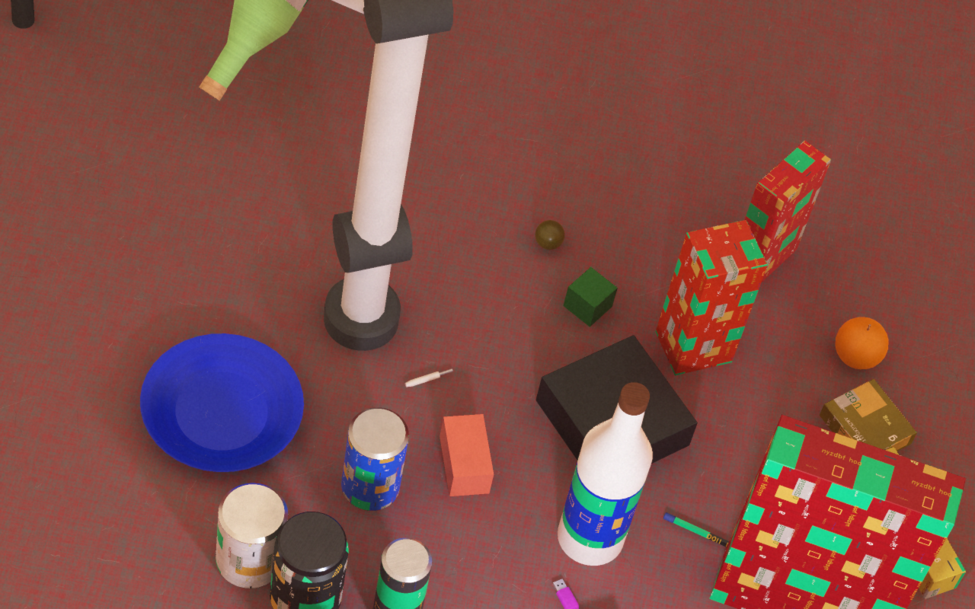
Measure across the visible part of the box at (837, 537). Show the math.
Physical size ≈ 20.0 cm
Edges: (744, 506), (928, 569)
Size in pixels = √((928 − 744)² + (569 − 506)²) = 194 px
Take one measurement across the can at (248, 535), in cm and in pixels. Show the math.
Physical size ≈ 6.4 cm
Edges: (217, 534), (276, 537)
Size in pixels = √((276 − 217)² + (537 − 534)²) = 59 px
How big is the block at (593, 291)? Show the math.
Physical size ≈ 5.7 cm
Edges: (575, 315), (605, 277)
Size in pixels = √((605 − 575)² + (315 − 277)²) = 48 px
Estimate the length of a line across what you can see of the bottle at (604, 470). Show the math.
Physical size ≈ 7.4 cm
Edges: (578, 462), (643, 484)
Size in pixels = √((643 − 578)² + (484 − 462)²) = 69 px
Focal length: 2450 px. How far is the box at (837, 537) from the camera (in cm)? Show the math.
Depth = focal length × physical size / size in pixels = 2450 × 20.0 / 194 = 252.6 cm
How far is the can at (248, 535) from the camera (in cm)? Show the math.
Depth = focal length × physical size / size in pixels = 2450 × 6.4 / 59 = 265.8 cm
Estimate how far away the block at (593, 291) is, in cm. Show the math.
Depth = focal length × physical size / size in pixels = 2450 × 5.7 / 48 = 290.9 cm
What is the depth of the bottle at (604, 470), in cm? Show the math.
Depth = focal length × physical size / size in pixels = 2450 × 7.4 / 69 = 262.8 cm
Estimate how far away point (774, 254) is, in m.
2.956
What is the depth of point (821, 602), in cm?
266.9
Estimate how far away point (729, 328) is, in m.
2.851
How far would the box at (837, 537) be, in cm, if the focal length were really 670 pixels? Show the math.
Depth = focal length × physical size / size in pixels = 670 × 20.0 / 194 = 69.1 cm
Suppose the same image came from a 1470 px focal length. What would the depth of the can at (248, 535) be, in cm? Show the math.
Depth = focal length × physical size / size in pixels = 1470 × 6.4 / 59 = 159.5 cm
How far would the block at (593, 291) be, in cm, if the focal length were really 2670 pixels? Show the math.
Depth = focal length × physical size / size in pixels = 2670 × 5.7 / 48 = 317.1 cm
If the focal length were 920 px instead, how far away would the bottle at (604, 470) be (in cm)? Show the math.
Depth = focal length × physical size / size in pixels = 920 × 7.4 / 69 = 98.7 cm
